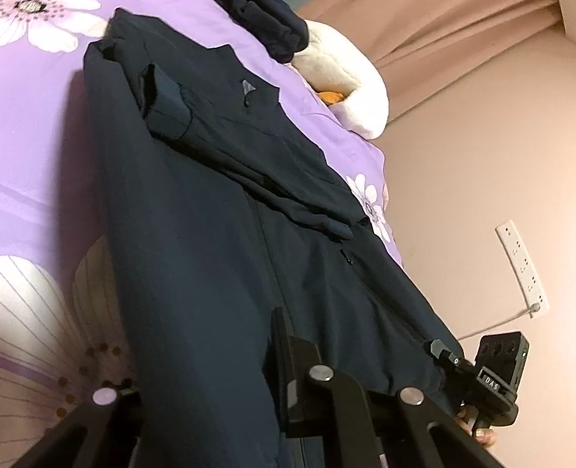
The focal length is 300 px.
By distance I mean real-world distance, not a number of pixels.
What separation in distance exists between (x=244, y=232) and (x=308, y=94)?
623 millimetres

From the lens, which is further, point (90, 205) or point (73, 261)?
point (90, 205)

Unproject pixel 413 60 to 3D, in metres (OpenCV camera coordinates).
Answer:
(0.717, -0.951, 1.331)

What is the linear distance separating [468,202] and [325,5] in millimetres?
1141

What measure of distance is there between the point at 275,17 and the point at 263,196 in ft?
1.713

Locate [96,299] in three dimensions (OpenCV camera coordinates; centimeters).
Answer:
(-11.7, 4.1, 15.2)

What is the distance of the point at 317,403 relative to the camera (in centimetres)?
7.6

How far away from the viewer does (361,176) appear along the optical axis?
942mm

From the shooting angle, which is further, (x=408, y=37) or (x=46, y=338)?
(x=408, y=37)

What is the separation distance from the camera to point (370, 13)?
3.674 feet

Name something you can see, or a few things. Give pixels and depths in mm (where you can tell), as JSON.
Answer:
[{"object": "power strip", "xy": [522, 267]}, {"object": "dark navy zip jacket", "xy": [237, 224], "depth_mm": 282}, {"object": "white plush toy", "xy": [352, 80], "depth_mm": 820}, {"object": "folded dark garment", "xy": [256, 13], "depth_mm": 547}]

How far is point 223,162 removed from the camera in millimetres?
308

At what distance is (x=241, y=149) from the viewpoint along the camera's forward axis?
0.326 metres

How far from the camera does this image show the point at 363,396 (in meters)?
0.073

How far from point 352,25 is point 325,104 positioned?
0.762 m

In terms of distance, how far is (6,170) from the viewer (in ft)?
0.417

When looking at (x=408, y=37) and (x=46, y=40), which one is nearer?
(x=46, y=40)

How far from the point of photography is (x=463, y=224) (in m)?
1.203
